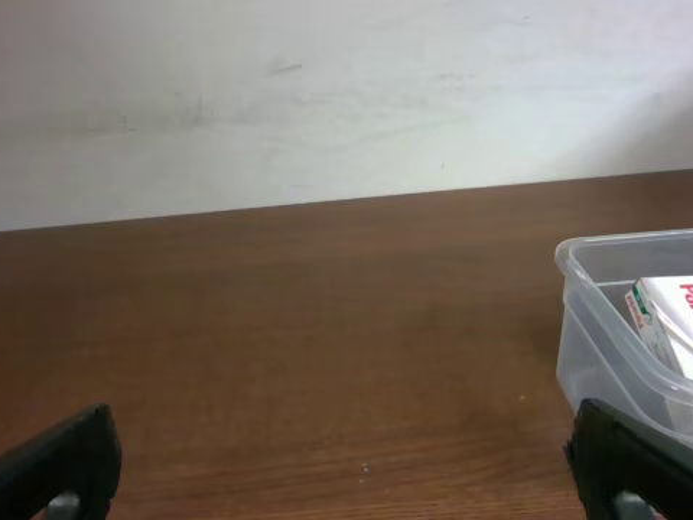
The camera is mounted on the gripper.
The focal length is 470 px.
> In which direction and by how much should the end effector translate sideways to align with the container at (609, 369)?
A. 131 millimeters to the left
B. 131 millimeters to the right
B.
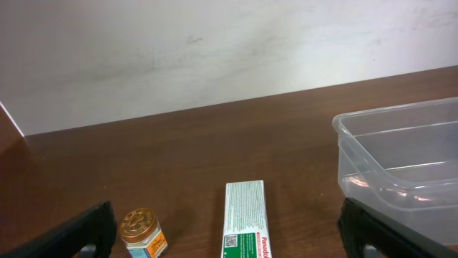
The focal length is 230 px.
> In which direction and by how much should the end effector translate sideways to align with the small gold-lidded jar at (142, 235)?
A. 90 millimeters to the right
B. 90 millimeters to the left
B.
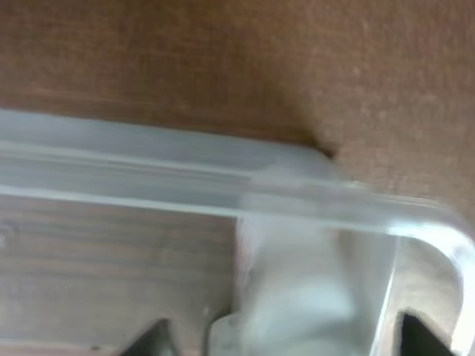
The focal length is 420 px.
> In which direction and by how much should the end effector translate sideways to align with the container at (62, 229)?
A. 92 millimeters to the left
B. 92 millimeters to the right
A.
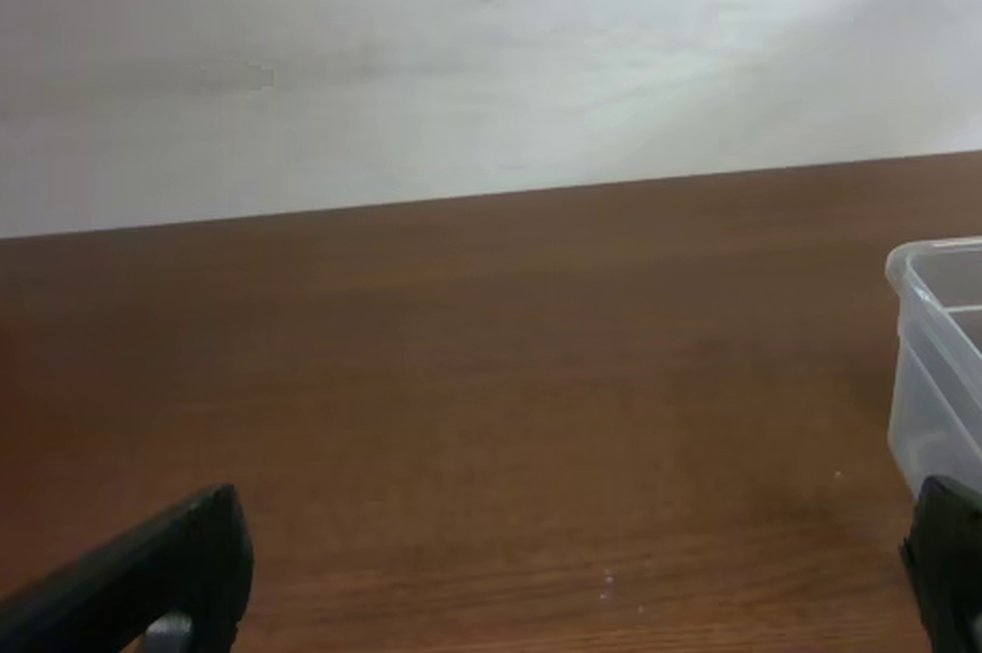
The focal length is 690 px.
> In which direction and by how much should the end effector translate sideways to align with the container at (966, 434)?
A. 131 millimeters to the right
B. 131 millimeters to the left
A.
